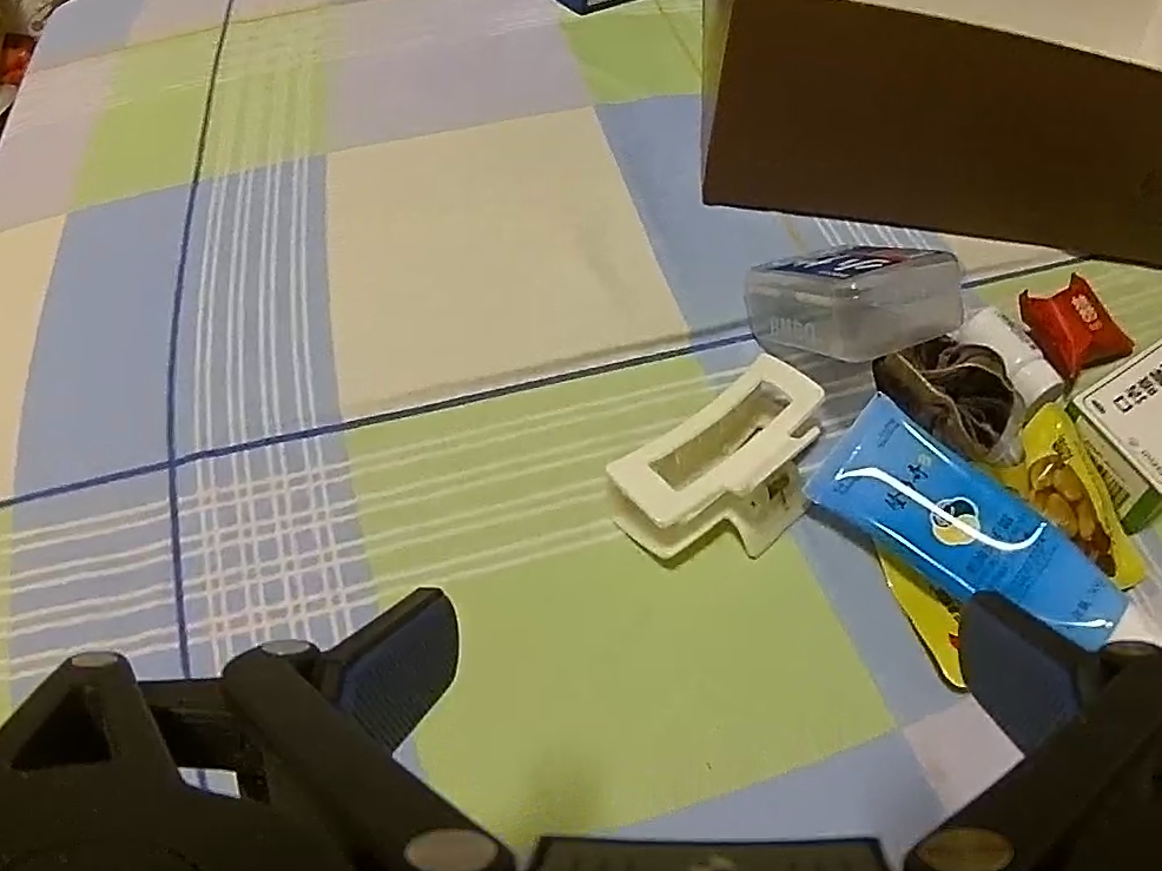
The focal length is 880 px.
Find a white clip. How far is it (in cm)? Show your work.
Location: (721, 466)
Edge pixels: (637, 542), (808, 419)
Span in pixels = sqrt((808 - 637)**2 + (542 - 419)**2) = 211 px
Real span ~ 7.5 cm
Distance from the camera = focal length * real span / span in pixels = 880 * 7.5 / 211 = 31.3 cm
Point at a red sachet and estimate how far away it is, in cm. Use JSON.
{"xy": [1075, 334], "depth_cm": 37.4}
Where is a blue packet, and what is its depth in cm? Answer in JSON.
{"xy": [885, 482], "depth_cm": 30.9}
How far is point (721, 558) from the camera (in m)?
0.308
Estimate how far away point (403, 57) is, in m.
0.476
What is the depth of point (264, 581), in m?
0.274
